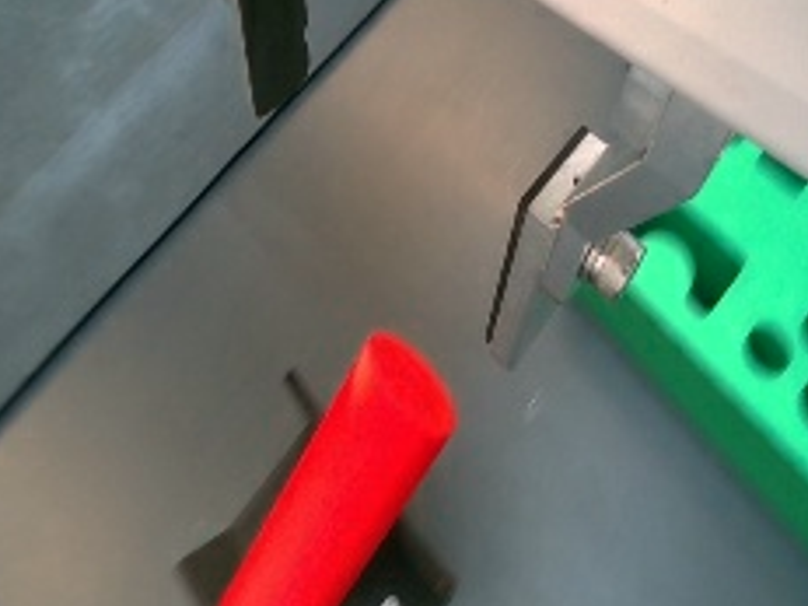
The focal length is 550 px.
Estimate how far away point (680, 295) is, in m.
0.311
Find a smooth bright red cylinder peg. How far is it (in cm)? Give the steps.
Position in the image: (390, 418)
Opposite edges: (281, 490), (375, 544)
Apparent span = sqrt((375 - 281)^2 + (544 - 490)^2) = 108 px
Real span ≈ 4.9 cm
Distance = focal length * real span / apparent span = 550 * 4.9 / 108 = 25.0 cm
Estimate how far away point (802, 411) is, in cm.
30.8
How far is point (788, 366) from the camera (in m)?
0.291
